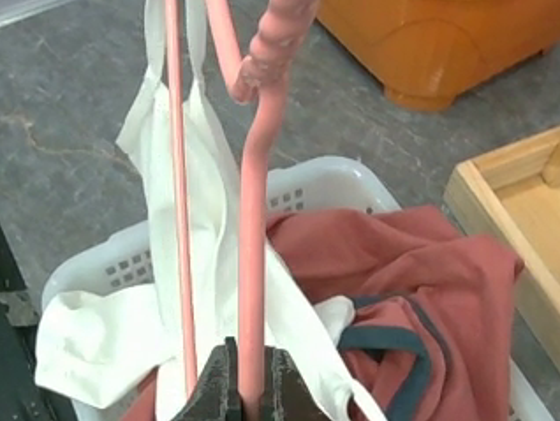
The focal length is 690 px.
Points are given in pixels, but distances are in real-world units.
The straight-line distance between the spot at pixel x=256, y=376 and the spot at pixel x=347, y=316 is 31.1 cm.
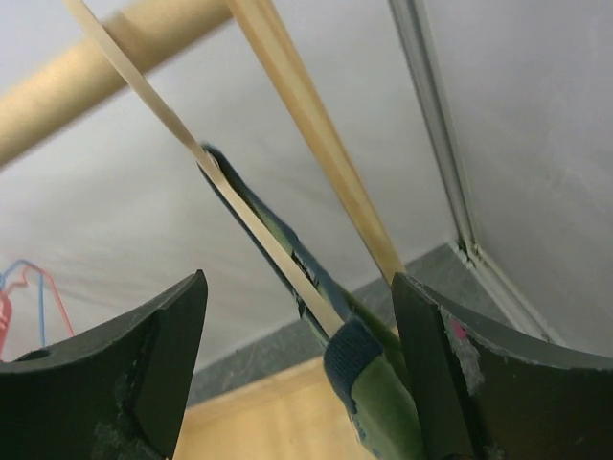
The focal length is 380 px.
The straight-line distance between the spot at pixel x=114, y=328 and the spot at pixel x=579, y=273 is 45.0 cm.
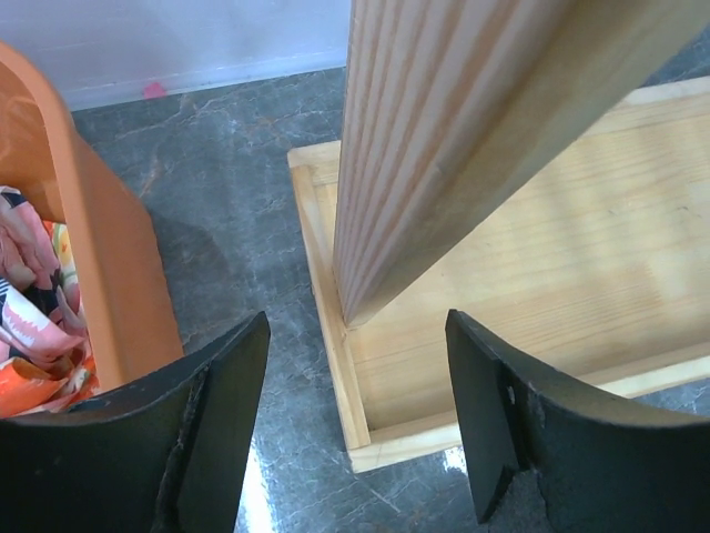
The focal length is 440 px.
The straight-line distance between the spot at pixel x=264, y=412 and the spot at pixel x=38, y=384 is 15.1 cm.
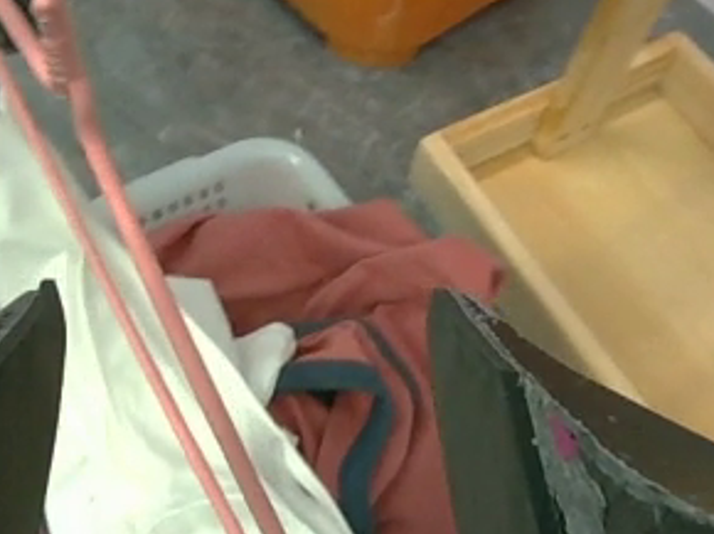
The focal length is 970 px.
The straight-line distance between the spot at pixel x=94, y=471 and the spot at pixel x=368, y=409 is 12.9 cm.
